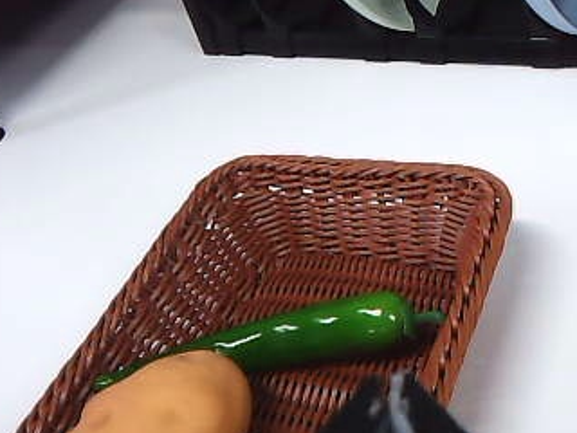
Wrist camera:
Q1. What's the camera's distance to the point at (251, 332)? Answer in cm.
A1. 42.8 cm or so.

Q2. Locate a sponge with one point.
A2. I can't tell, because I don't see any sponge.

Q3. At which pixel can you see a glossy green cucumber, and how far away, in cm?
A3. (283, 336), 42.1 cm

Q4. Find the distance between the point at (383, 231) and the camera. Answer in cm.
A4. Roughly 47.2 cm.

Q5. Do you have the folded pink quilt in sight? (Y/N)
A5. N

